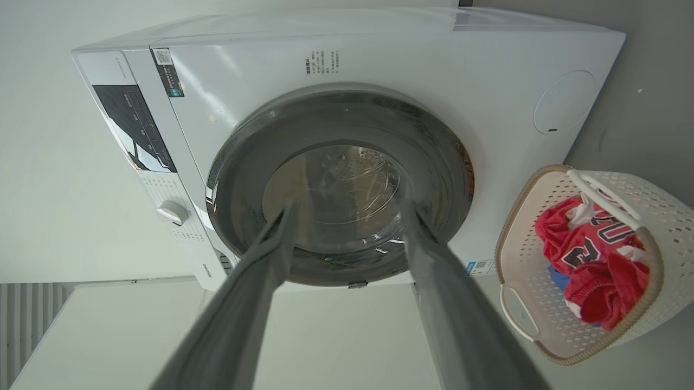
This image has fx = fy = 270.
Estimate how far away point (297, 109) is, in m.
0.353
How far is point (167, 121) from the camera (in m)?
0.410
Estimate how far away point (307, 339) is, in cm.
127.7
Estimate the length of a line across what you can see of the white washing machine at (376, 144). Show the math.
Actual span ≈ 80.9 cm
Endpoints: (128, 159), (577, 133)
Apparent span = √((577 − 128)² + (159 − 133)²) = 450 px
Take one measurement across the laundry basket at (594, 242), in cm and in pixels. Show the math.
Actual span ≈ 24.8 cm
Endpoints: (594, 171), (594, 354)
Apparent span = 354 − 171 = 183 px
